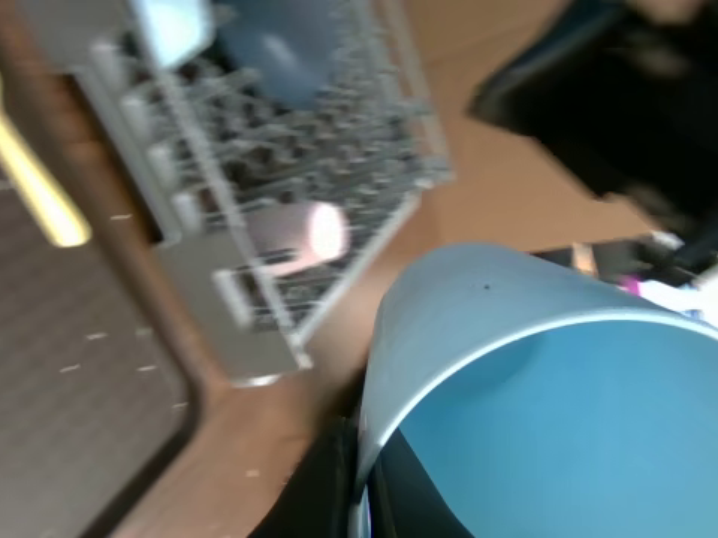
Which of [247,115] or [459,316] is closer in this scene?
[459,316]

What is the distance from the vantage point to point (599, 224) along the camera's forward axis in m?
0.87

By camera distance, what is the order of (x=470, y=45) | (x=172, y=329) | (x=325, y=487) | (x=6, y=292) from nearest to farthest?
1. (x=325, y=487)
2. (x=6, y=292)
3. (x=172, y=329)
4. (x=470, y=45)

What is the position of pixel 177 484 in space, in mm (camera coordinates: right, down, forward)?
(-157, 186, 414)

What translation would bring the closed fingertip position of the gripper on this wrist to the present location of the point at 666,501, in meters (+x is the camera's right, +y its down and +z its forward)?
(0.068, 0.016, 0.009)

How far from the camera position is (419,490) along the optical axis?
63 mm

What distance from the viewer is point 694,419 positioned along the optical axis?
100 mm

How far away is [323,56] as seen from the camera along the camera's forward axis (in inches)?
20.45

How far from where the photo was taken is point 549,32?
7.06 inches

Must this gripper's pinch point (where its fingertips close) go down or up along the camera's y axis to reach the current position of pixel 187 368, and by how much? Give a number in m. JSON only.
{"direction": "down", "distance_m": 0.055}

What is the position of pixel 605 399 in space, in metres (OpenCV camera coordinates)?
(0.063, 0.033, 0.124)

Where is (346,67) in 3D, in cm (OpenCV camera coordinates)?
(-1.9, -29.1, 70.2)

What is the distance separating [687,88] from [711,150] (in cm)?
2.6

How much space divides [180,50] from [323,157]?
0.947 feet

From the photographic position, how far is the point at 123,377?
38.2 cm

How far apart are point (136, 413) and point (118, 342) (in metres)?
0.06

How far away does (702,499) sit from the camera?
98 mm

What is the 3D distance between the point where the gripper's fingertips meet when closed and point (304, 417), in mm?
499

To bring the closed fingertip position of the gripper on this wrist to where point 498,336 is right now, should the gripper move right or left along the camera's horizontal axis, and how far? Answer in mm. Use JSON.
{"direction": "right", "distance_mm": 22}

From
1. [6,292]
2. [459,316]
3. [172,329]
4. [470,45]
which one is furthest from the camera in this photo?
[470,45]

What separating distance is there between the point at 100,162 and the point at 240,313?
6.60 inches

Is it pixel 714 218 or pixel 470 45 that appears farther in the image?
pixel 470 45

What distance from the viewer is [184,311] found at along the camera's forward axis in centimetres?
44.1

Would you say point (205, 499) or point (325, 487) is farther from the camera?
point (205, 499)

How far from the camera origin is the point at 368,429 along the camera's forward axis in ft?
0.27

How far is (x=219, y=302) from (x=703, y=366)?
1.250 feet

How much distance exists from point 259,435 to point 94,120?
33.5cm
